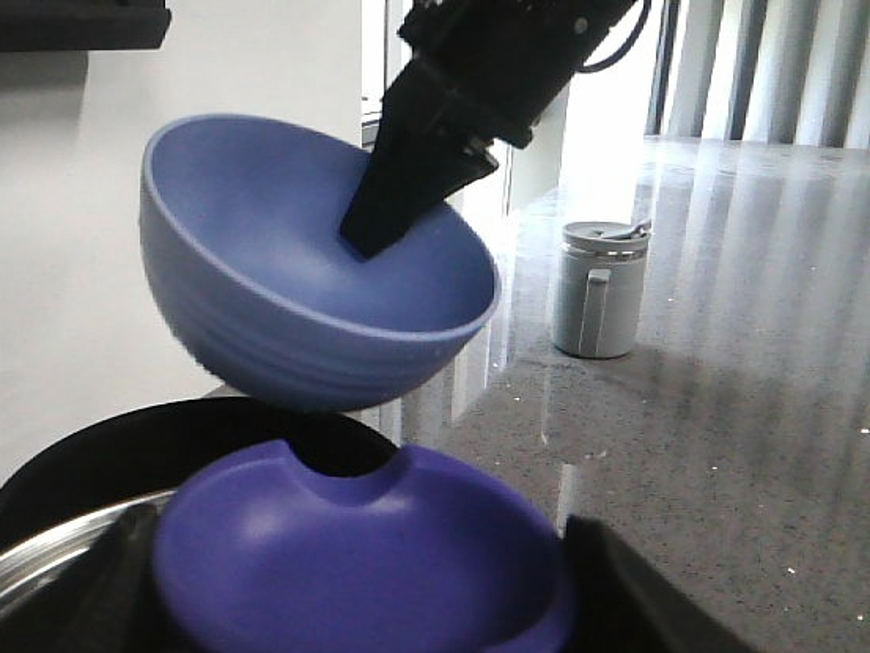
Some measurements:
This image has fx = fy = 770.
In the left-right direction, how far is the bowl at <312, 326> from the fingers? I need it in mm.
Close to 15 mm to the left.
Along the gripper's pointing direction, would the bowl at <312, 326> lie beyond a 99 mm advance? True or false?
True
